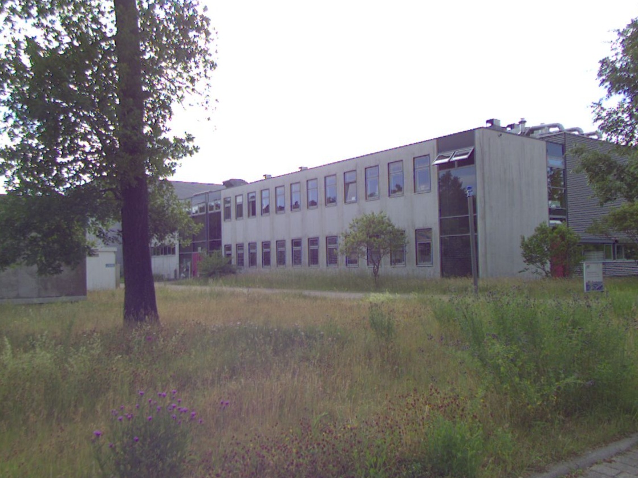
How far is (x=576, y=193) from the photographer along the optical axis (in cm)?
3512

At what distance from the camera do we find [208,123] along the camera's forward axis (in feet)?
50.3

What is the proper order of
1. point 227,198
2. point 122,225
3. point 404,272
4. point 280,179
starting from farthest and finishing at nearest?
point 227,198, point 280,179, point 404,272, point 122,225

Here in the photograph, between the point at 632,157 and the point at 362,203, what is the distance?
20361mm

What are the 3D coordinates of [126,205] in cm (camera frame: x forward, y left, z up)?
(1125, 393, 66)

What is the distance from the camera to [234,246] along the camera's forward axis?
156ft

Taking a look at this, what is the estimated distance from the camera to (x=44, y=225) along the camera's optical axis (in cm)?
1174

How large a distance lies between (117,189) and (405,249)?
2474 centimetres

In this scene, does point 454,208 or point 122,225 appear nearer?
point 122,225

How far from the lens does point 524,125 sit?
37.4m

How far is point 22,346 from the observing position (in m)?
8.15

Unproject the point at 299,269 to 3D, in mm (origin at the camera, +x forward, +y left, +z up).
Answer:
(35617, 1293, -1832)

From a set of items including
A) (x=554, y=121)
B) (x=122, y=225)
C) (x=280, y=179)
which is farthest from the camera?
(x=280, y=179)

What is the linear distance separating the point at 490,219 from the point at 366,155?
30.6ft

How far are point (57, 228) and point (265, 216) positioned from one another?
32825mm

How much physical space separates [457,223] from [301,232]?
1210 centimetres

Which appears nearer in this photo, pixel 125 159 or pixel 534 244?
pixel 125 159

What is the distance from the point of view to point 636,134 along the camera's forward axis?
19.7m

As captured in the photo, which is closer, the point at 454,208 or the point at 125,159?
the point at 125,159

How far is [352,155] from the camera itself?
121ft

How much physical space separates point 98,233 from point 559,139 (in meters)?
29.9

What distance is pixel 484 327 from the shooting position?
5.90 meters

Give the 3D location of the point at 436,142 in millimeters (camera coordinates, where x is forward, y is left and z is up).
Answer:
(31858, -6322, 5068)
